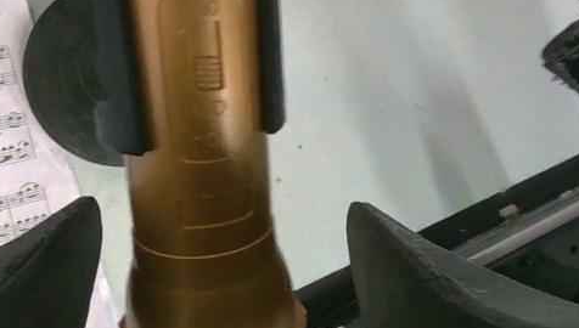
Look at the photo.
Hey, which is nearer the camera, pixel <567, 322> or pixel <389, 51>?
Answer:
The closer one is pixel <567, 322>.
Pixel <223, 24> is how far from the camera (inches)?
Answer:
4.0 in, roughly.
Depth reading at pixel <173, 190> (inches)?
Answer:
It's 4.3 in away.
